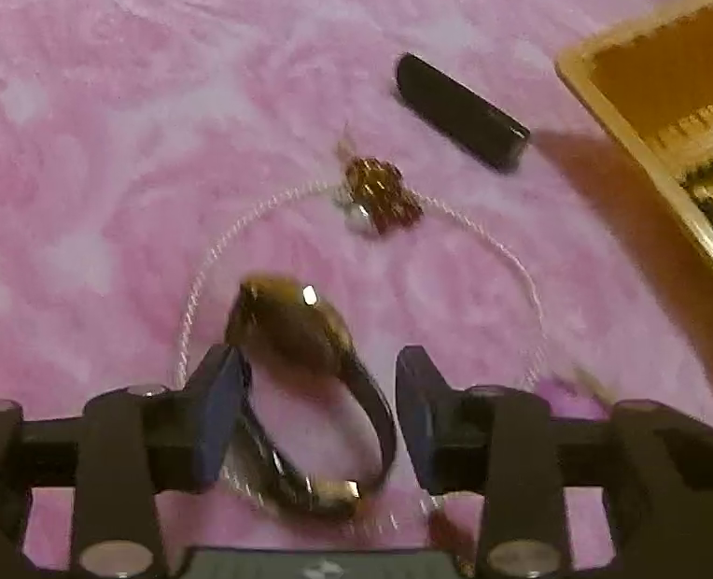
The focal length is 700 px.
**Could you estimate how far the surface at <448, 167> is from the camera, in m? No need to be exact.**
Around 0.30 m

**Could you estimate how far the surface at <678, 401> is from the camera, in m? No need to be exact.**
Around 0.24 m

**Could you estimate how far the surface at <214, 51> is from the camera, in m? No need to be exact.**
Around 0.32 m

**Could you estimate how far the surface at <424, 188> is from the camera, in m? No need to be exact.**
Around 0.29 m

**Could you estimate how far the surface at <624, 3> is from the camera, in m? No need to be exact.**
Around 0.53 m

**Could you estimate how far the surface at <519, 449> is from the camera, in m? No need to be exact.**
Around 0.09 m

